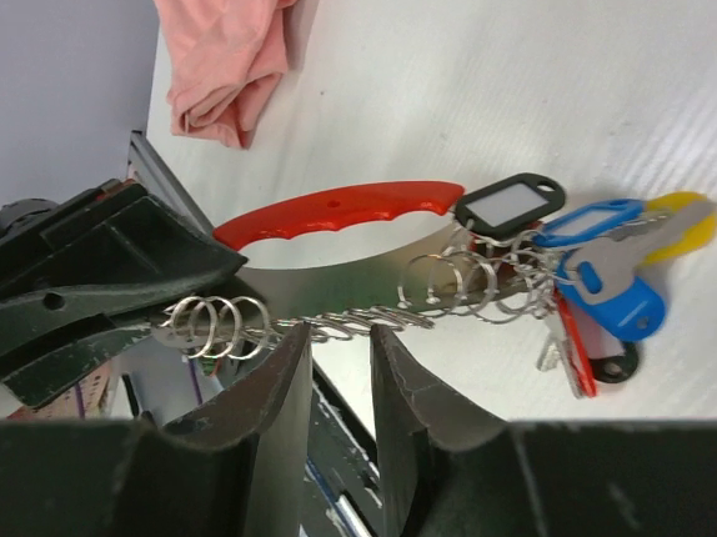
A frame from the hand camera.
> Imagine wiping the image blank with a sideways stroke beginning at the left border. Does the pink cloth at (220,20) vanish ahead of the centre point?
yes
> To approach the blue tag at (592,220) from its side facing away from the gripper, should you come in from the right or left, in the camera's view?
right
